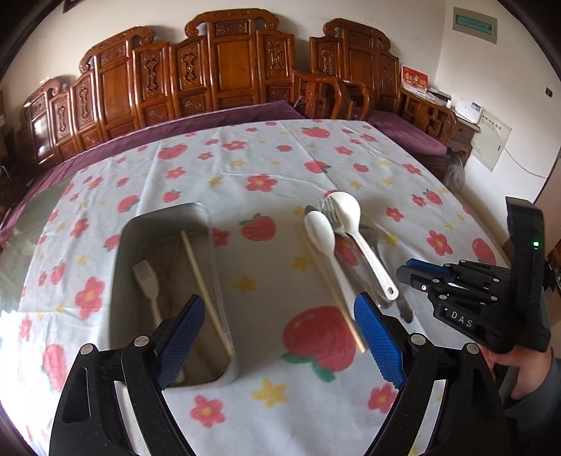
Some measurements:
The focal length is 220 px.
Q: Tell me the distance from the viewpoint to the desk seen at (267, 165). In metres, please. A rough figure will do. Leave out the unit.
A: 0.41
Q: the depth at the spot at (304, 291), in metres? A rough figure will do. Leave out the unit.
A: 0.25
Q: What's the distance to the white fork seen at (147, 281) from the camera position, in metres? A rough figure will do. Leave out the unit.
A: 0.22
